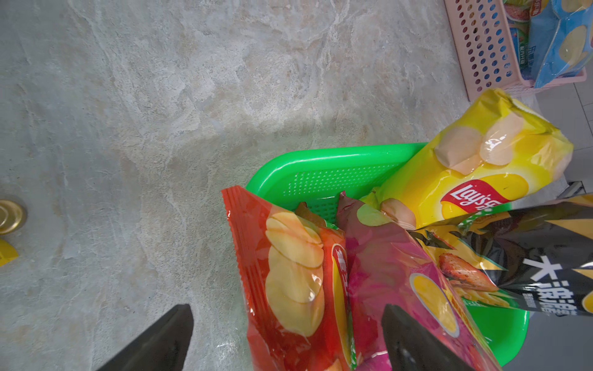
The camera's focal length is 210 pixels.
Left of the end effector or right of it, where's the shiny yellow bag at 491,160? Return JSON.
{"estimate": "right"}

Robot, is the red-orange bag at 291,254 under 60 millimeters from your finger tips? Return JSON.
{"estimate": true}

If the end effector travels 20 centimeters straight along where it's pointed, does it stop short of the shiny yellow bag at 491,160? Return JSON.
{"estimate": false}

